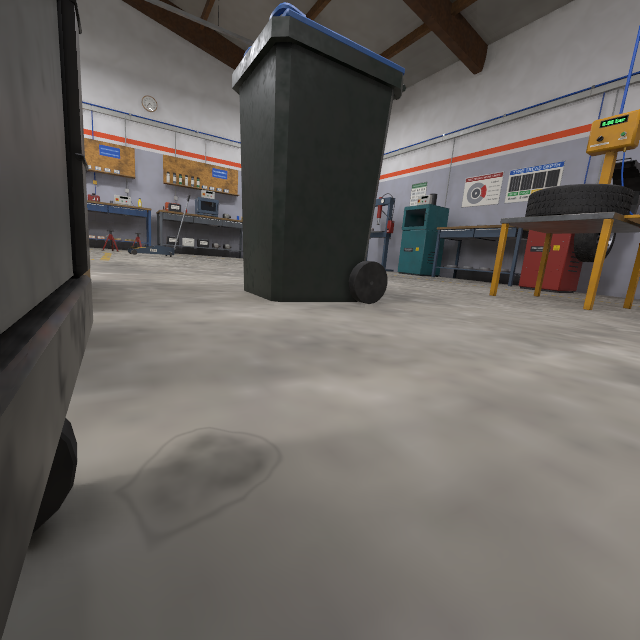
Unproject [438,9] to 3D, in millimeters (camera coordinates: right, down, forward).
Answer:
(1839, -4819, 5085)

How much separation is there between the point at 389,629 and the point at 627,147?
140.40 inches

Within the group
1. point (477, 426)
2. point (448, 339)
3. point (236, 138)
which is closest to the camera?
point (477, 426)

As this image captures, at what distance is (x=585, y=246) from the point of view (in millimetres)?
3818

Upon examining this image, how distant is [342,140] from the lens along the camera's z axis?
133.7 cm

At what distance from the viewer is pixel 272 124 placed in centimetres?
123.3

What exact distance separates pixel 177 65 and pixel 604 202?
8.473m

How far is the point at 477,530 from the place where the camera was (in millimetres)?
255

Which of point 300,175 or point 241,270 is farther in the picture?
point 241,270

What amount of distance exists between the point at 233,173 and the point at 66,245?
8910mm

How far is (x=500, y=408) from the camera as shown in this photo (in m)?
0.487

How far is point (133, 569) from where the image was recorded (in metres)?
0.203

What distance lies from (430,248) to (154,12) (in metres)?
7.276

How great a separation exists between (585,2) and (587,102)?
1.389 m

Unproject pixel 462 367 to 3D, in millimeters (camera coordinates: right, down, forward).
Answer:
(293, 98, 674)

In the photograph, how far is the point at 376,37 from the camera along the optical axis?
20.447 ft

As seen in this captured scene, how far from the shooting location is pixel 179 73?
7163 millimetres

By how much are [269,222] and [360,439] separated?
44.23 inches

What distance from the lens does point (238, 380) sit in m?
0.511

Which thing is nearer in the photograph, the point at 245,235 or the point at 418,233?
the point at 245,235

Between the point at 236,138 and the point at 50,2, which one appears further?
the point at 236,138

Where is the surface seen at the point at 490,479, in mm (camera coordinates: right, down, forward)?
(166, 155, 319)

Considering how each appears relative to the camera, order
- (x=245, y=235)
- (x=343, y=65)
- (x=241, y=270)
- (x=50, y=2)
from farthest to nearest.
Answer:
(x=241, y=270) > (x=245, y=235) > (x=343, y=65) > (x=50, y=2)
